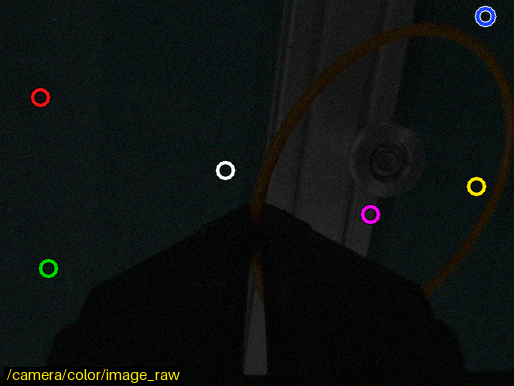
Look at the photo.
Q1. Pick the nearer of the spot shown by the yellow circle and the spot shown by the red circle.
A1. The spot shown by the red circle.

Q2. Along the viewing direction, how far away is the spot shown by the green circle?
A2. 30.0 centimetres.

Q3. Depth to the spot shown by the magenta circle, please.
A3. 28.5 centimetres.

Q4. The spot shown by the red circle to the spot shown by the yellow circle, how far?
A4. 25.6 centimetres.

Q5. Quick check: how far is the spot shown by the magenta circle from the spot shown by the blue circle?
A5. 12.9 centimetres.

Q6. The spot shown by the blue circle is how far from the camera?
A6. 29.0 centimetres.

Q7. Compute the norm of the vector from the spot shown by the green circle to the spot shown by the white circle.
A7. 11.7 centimetres.

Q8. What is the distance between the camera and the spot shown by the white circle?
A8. 29.6 centimetres.

